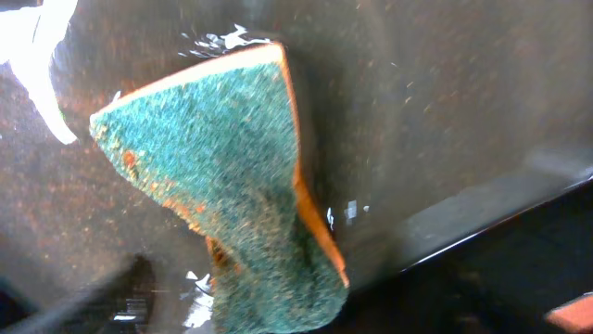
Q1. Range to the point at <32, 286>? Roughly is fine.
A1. 0.13 m

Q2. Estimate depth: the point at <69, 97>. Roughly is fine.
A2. 0.10 m

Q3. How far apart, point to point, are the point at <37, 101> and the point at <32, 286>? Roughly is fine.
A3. 0.08 m

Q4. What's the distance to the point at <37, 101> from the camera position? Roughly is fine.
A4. 0.10 m

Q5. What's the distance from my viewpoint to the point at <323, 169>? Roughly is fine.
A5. 0.12 m

